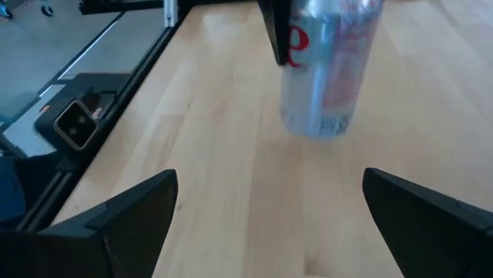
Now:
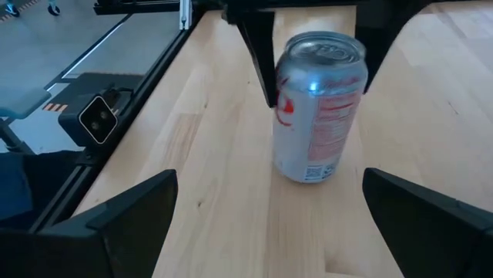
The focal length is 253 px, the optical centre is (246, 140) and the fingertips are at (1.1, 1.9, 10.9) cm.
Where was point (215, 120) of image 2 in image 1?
[198, 120]
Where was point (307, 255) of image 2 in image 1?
[287, 258]
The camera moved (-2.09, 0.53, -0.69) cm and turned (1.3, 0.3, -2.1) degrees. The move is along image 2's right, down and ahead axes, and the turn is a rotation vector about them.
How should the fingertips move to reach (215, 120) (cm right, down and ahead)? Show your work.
Match in image 1: (198, 120)
Lens distortion: small
Corrected for the turn = (198, 120) rotated by (-1.3, -0.3, 2.1) degrees = (197, 124)
Disparity in x = 197 - 215 = -18 px
Pixels from centre = 197 - 246 = -49 px
Depth = (focal length · move right - pixels from centre · move ahead) / disparity = (253 · (-2.09) - (-49) · (-0.69)) / (-18) = (-528.77 - 33.81) / (-18) = -562.58 / (-18) = 31.3 cm
Right of the camera = (x - centre x) · depth / focal length = (215 - 246) · 31.3 / 253 = -3.8 cm
Down from the camera = (y - centre y) · depth / focal length = (120 - 140) · 31.3 / 253 = -2.5 cm
Offset = (right, down, depth) - fingertips = (-3.8, -2.5, 31.3) - (1.1, 1.9, 10.9) = (-4.9, -4.4, 20.4) cm
Would closing now pinch that exact spot? no
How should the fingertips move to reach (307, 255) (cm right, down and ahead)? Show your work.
Match in image 1: (287, 258)
Lens distortion: small
Corrected for the turn = (287, 258) rotated by (-1.3, -0.3, 2.1) degrees = (282, 266)
Disparity in x = 282 - 307 = -25 px
Pixels from centre = 282 - 246 = 36 px
Depth = (focal length · move right - pixels from centre · move ahead) / disparity = (253 · (-2.09) - 36 · (-0.69)) / (-25) = (-528.77 - (-24.84)) / (-25) = -503.93 / (-25) = 20.2 cm
Right of the camera = (x - centre x) · depth / focal length = (307 - 246) · 20.2 / 253 = 4.9 cm
Down from the camera = (y - centre y) · depth / focal length = (255 - 140) · 20.2 / 253 = 9.2 cm
Offset = (right, down, depth) - fingertips = (4.9, 9.2, 20.2) - (1.1, 1.9, 10.9) = (3.8, 7.3, 9.3) cm
Would closing now pinch that exact spot? no
